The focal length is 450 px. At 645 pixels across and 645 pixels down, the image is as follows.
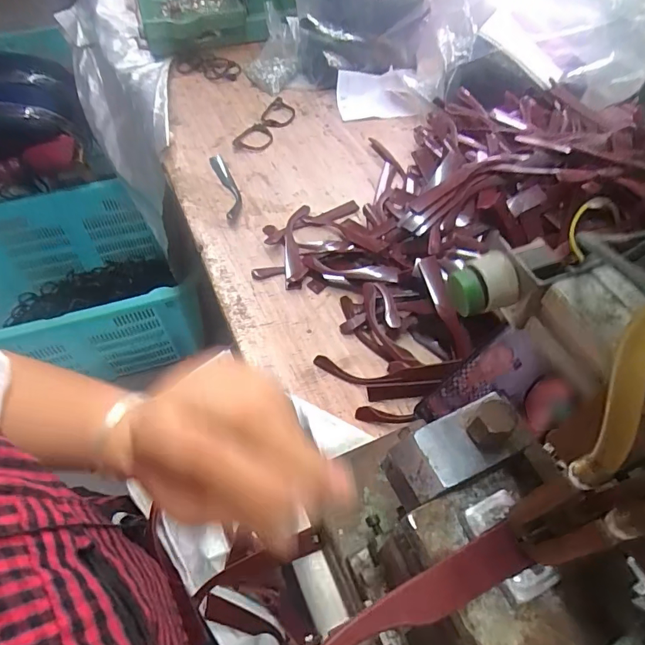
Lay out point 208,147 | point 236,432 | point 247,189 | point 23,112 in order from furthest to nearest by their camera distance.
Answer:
1. point 23,112
2. point 208,147
3. point 247,189
4. point 236,432

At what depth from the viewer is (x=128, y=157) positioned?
1.325 m

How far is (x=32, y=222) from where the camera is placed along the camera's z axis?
143.7 centimetres

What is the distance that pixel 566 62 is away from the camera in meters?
0.739

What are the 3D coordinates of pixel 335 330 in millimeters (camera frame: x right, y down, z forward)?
(15, 10, 533)

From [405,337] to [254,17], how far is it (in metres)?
0.908

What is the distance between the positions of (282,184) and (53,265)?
1.290 meters

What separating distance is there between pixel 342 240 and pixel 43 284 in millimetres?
1503

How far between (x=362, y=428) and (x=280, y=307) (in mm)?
184

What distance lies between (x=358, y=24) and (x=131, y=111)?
2.374 feet

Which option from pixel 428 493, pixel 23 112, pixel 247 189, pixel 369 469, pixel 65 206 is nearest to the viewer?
pixel 428 493

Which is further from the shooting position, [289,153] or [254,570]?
[289,153]

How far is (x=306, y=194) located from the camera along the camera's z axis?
70.4cm

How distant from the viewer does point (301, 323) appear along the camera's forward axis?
0.541m

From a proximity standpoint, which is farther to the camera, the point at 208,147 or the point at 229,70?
the point at 229,70

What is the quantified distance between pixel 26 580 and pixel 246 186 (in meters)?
0.606

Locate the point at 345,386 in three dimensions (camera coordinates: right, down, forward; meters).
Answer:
(0.025, 0.069, 0.488)

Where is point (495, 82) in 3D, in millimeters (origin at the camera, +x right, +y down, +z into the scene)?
(291, -405, 779)

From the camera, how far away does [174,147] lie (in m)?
0.780

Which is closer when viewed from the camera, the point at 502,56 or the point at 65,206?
the point at 502,56

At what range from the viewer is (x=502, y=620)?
19.6 centimetres

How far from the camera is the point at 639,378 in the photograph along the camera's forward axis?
0.378ft

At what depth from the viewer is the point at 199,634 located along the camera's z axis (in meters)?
0.368
